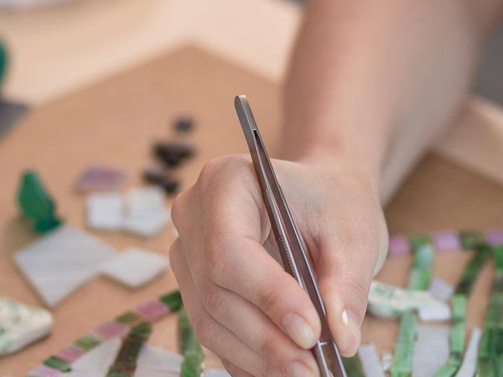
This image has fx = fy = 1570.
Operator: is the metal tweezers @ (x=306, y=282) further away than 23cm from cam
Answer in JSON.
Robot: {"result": true}
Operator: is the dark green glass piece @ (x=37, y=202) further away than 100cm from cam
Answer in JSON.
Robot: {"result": false}
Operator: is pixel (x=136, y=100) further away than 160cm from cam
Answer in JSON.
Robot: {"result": false}
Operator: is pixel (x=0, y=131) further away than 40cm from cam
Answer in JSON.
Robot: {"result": true}
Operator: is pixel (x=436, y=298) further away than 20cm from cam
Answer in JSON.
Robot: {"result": true}
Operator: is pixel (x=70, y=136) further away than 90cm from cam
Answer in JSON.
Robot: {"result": false}
